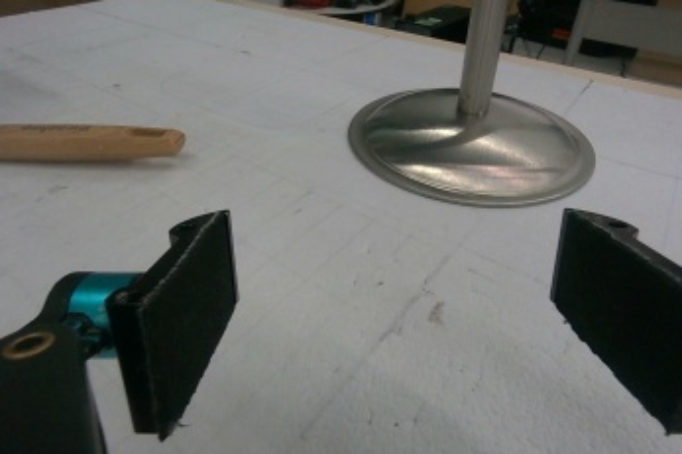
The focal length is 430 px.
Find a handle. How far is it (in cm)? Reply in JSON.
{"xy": [71, 140], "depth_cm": 22.7}
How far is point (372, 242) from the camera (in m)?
0.190
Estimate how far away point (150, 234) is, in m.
0.193
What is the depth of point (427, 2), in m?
2.433
